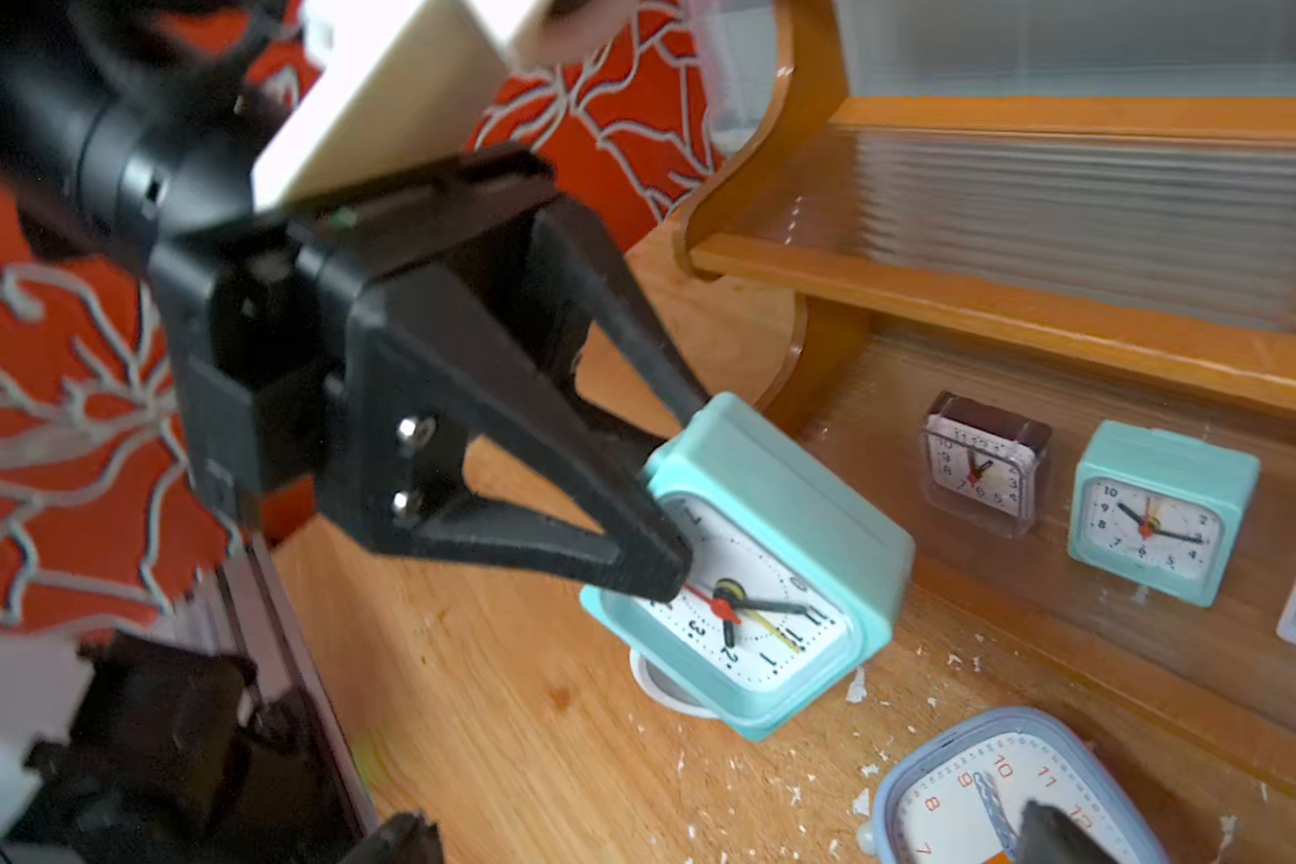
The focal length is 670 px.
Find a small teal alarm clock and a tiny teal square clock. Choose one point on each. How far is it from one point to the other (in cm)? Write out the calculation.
Small teal alarm clock: pixel (786, 608), depth ≈ 14.3 cm
Tiny teal square clock: pixel (1162, 488), depth ≈ 27.0 cm
Gap in the image plane ≈ 16.6 cm
Depth gap = 27.0 − 14.3 = 12.7 cm
Straight-line distance = √(gap in the image plane² + depth gap²) = √(16.6² + 12.7²) = 20.9 cm
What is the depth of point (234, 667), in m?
0.356
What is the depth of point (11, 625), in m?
0.529
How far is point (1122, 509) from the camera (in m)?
0.287
